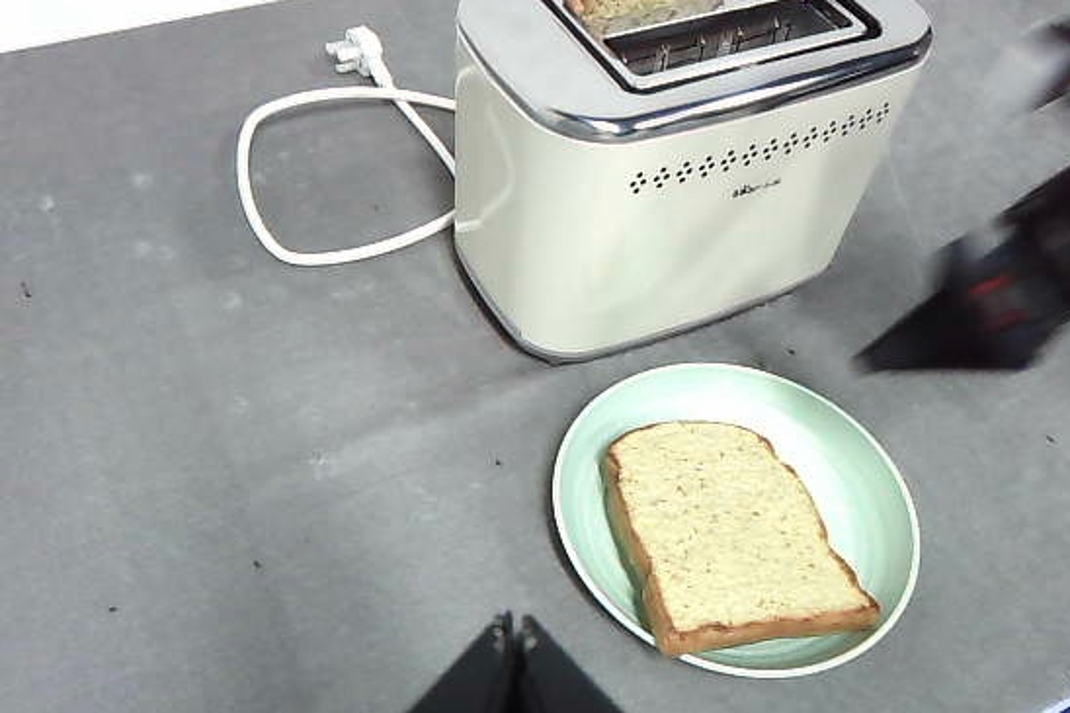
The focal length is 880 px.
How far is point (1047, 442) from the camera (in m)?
0.554
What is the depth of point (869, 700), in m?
0.452
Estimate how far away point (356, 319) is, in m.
0.581
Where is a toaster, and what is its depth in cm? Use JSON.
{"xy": [655, 209], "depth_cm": 46.1}
